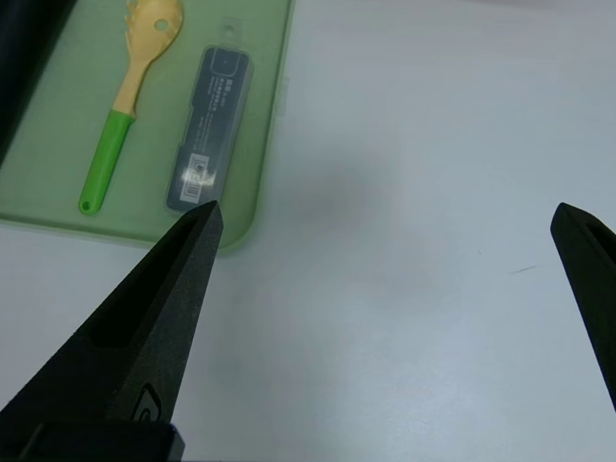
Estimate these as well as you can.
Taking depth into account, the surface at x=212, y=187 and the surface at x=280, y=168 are 5.1 centimetres apart.
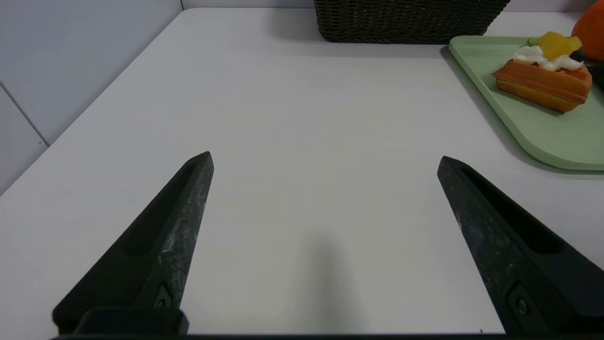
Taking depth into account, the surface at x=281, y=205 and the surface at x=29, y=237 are 17.1 centimetres apart.
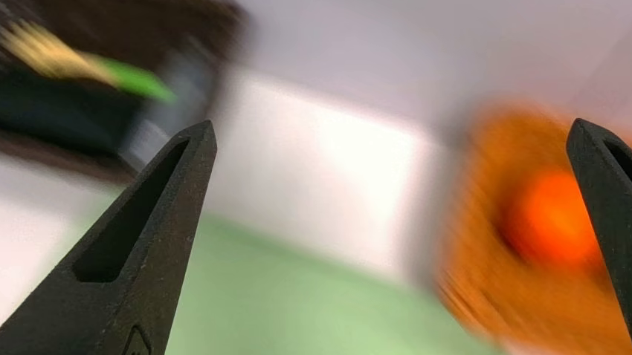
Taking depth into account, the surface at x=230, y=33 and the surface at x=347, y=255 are 22.0 centimetres apart.
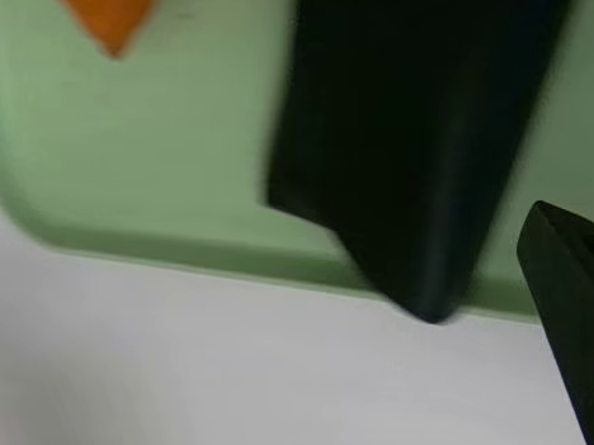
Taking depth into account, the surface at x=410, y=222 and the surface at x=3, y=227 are 18.8 centimetres apart.
